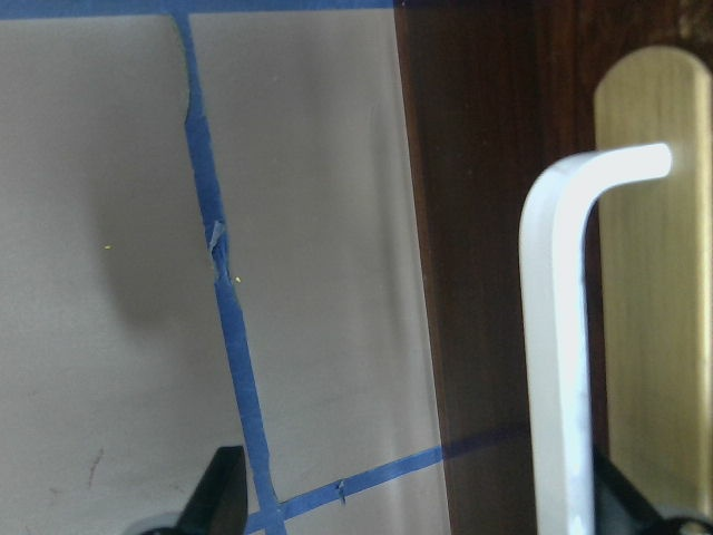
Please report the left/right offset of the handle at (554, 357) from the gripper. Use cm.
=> Estimate: 3.2 cm right.
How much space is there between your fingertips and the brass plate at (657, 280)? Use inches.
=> 3.5 in, roughly.
